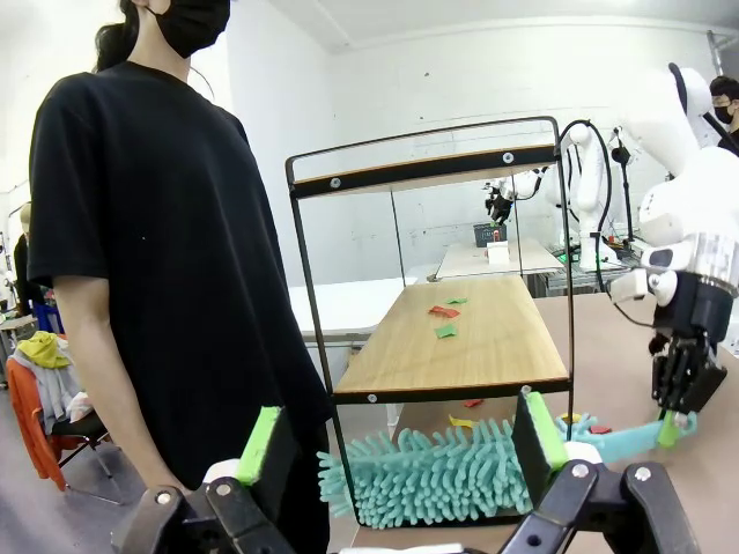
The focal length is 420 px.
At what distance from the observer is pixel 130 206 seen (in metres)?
0.378

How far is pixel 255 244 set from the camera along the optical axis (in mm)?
547

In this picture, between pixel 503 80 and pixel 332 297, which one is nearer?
pixel 332 297

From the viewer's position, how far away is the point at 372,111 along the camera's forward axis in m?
3.302

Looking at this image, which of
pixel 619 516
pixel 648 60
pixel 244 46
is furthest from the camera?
pixel 648 60

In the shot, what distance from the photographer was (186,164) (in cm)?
43.3

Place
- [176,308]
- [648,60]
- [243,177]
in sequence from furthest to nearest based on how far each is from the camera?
1. [648,60]
2. [243,177]
3. [176,308]

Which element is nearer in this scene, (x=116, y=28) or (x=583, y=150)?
(x=116, y=28)

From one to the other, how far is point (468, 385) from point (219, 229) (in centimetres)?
32.6

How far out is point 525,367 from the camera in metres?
0.328

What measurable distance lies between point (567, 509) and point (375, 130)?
11.468ft

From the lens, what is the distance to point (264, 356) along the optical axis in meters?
0.508

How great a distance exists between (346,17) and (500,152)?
2987 millimetres

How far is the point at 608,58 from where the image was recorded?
2.806 meters

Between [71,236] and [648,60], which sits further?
[648,60]

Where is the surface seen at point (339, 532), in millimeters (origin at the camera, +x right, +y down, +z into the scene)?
(-117, 954, 1360)

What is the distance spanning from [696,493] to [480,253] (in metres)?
2.057

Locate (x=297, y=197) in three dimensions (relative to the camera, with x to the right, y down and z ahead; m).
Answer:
(-0.055, -0.062, 0.315)

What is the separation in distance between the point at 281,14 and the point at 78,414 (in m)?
2.544

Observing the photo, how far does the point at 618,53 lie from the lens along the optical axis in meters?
2.775

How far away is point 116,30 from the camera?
17.86 inches

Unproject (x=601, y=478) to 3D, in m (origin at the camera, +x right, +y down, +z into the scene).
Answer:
(0.062, 0.053, 0.091)

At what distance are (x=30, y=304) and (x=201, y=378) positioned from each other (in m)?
2.458
